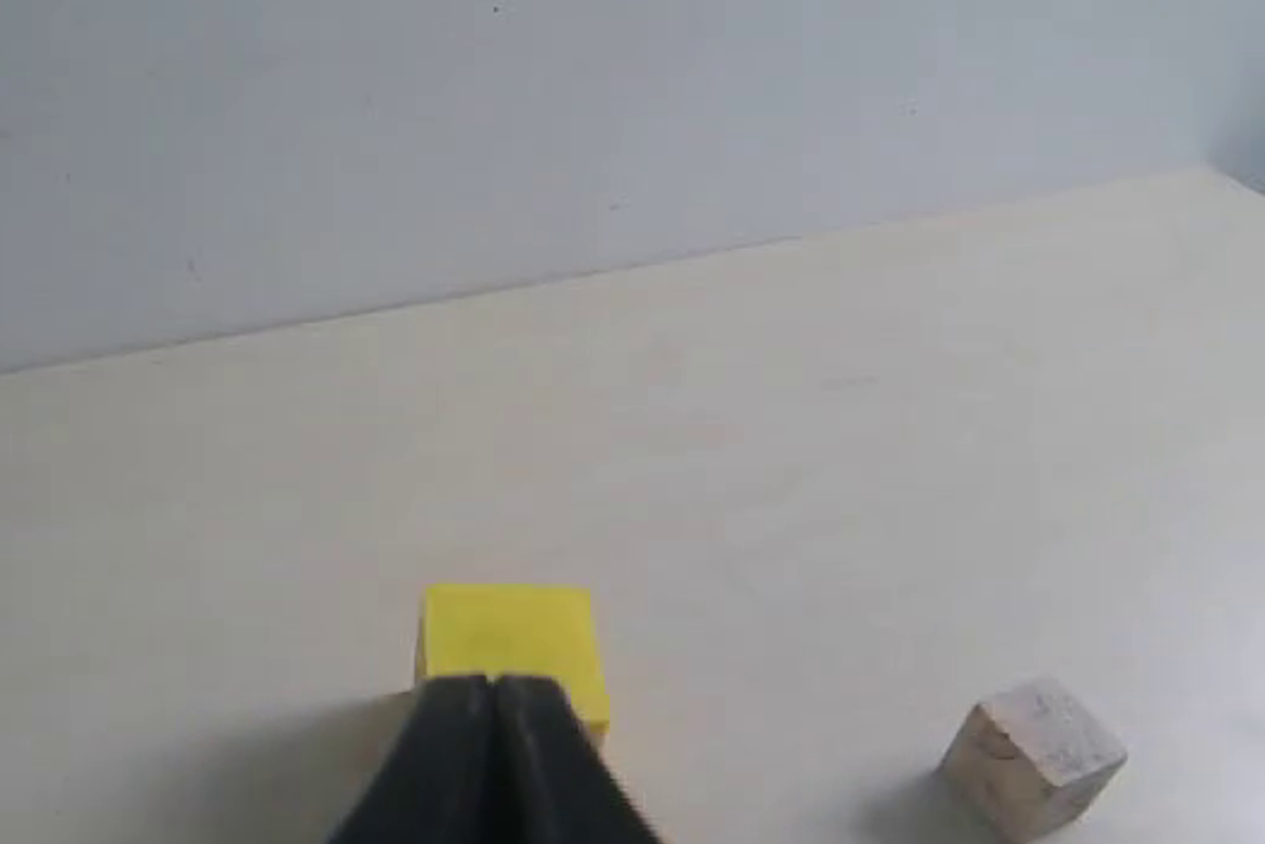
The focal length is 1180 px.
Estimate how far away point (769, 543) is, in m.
0.55
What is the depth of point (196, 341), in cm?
62.2
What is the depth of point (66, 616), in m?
0.47
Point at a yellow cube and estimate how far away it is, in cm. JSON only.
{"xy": [490, 633], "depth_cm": 41.4}
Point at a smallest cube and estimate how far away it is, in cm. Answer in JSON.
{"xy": [1032, 755], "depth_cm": 42.5}
